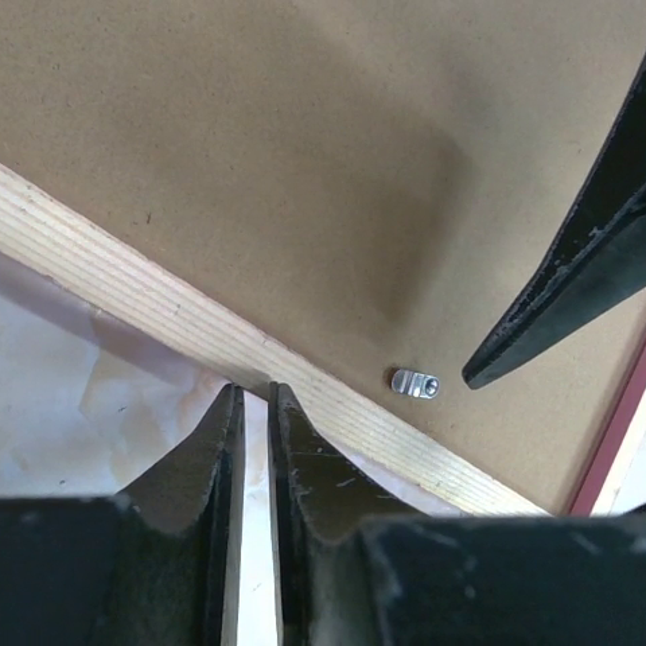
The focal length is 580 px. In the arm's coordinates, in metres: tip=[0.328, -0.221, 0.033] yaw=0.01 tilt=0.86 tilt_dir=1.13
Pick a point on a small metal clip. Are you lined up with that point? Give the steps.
Small metal clip: pixel (415, 384)
Going straight down, the gripper lands at: (255, 398)
Gap right in the image ≈ 0.065 m
Gap up in the image ≈ -0.005 m, after correcting for the viewing angle (in raw pixels, the point is above the landing spot)
Image right, in the arm's axes = (cos(yaw), sin(yaw)) = (cos(0.01), sin(0.01)) = (1.000, 0.010)
Image up, in the arm's axes = (-sin(yaw), cos(yaw)) = (-0.010, 1.000)
Move = gap right · image right + gap up · image up = 0.065 · (1.000, 0.010) + (-0.005) · (-0.010, 1.000) = (0.065, -0.004) m
New position = tip + move = (0.328, -0.221) + (0.065, -0.004) = (0.393, -0.225) m
Distance to move = √(0.065² + (-0.004)²) = 0.065 m
Lined up (within 0.02 m)? 0.065 ≥ 0.02, so no
